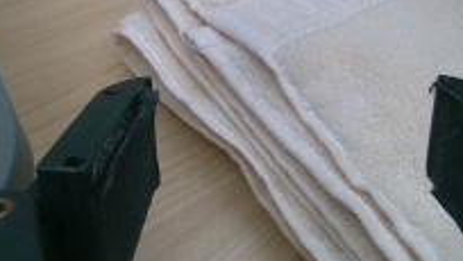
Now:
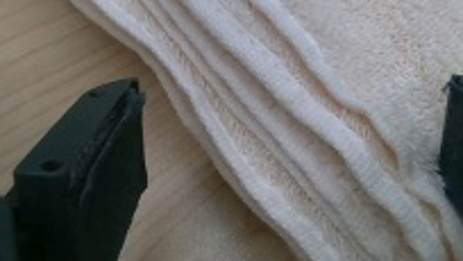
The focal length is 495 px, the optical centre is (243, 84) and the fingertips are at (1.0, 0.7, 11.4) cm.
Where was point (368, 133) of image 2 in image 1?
[374, 205]
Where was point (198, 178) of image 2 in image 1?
[263, 239]
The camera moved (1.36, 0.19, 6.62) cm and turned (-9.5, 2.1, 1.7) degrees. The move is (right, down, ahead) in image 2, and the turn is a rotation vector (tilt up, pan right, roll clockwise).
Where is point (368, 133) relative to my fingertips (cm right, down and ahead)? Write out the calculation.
In image 1: (374, 205)
Lens distortion: small, but there's too little parallax to triangulate reliably
Estimated depth ≈ 9.9 cm
Right of the camera = (x - centre x) * depth / focal length = (368 - 243) * 9.9 / 495 = 2.5 cm
Down from the camera = (y - centre y) * depth / focal length = (133 - 84) * 9.9 / 495 = 1.0 cm
Offset = (right, down, depth) - fingertips = (2.5, 1.0, 9.9) - (1.0, 0.7, 11.4) = (1.5, 0.3, -1.5) cm
If I closed now, would that point be between the fingertips? yes
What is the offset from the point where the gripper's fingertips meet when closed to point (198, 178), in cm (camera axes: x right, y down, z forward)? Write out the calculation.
In image 1: (263, 239)
Lens distortion: small
Without the rotation = (263, 239) rotated by (9.5, -2.1, -1.7) degrees = (248, 152)
Shift in x = 248 - 198 = 50 px
Pixels from centre = 248 - 243 = 5 px
Depth = (focal length * move right - pixels from centre * move ahead) / shift = (495 * 1.36 - 5 * 6.62) / 50 = (673.2 - 33.1) / 50 = 640.1 / 50 = 12.8 cm
Right of the camera = (x - centre x) * depth / focal length = (198 - 243) * 12.8 / 495 = -1.2 cm
Down from the camera = (y - centre y) * depth / focal length = (178 - 84) * 12.8 / 495 = 2.4 cm
Offset = (right, down, depth) - fingertips = (-1.2, 2.4, 12.8) - (1.0, 0.7, 11.4) = (-2.2, 1.7, 1.4) cm
If I closed now, would that point be between the fingertips? no
